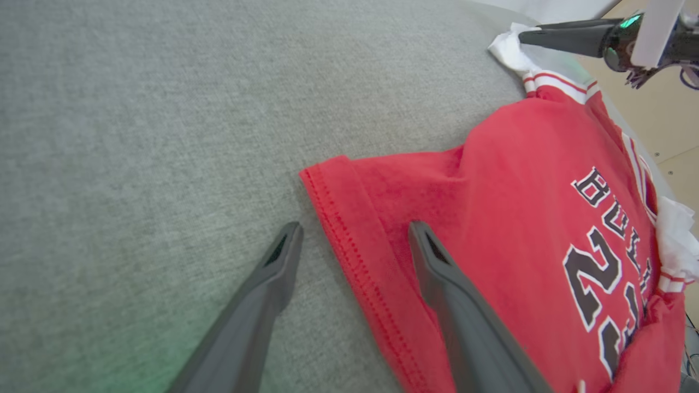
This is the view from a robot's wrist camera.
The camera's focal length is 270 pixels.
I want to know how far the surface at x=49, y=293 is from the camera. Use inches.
2.6 inches

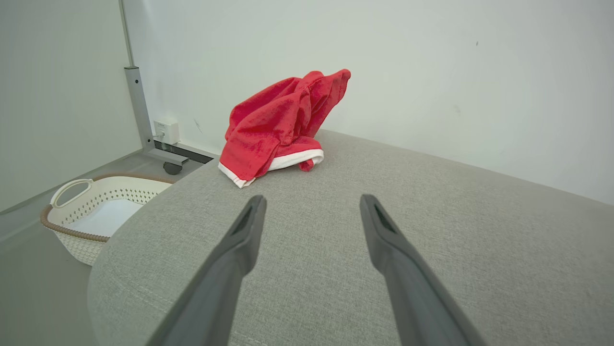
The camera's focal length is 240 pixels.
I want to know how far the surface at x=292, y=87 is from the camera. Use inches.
14.9 inches

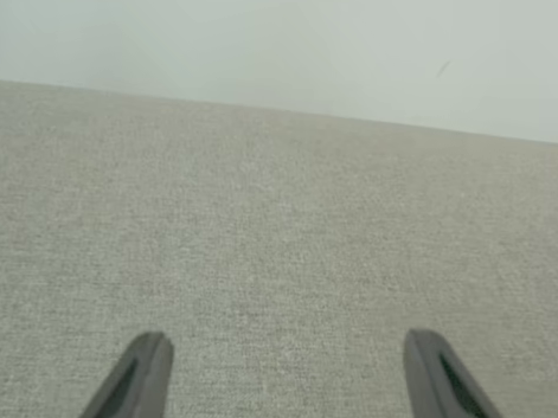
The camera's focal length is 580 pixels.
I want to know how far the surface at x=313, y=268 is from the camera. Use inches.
10.2 inches

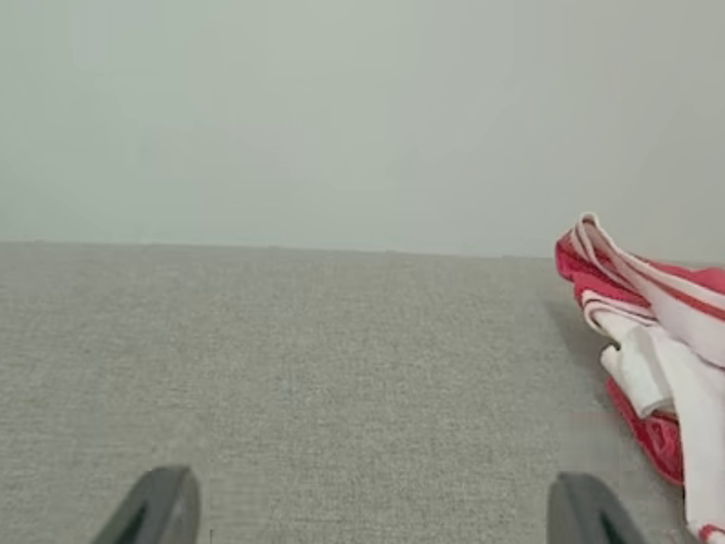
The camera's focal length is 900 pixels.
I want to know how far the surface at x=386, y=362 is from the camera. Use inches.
13.3 inches

